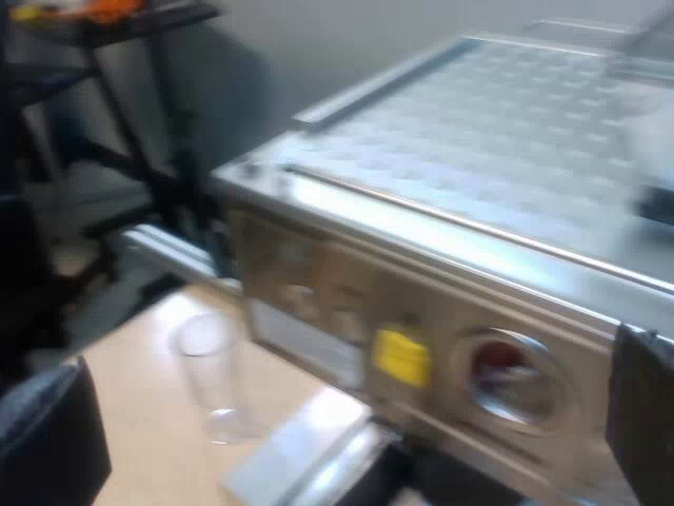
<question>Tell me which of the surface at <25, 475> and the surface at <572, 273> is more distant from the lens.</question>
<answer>surface at <572, 273></answer>
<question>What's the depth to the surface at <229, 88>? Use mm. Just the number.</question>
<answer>1928</answer>
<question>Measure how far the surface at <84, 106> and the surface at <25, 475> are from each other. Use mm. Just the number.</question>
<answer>2638</answer>
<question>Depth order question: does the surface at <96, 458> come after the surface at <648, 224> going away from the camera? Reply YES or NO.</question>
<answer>NO</answer>
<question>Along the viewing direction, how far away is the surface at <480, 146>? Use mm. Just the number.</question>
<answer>291</answer>
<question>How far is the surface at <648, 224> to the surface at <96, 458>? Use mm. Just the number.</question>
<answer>201</answer>
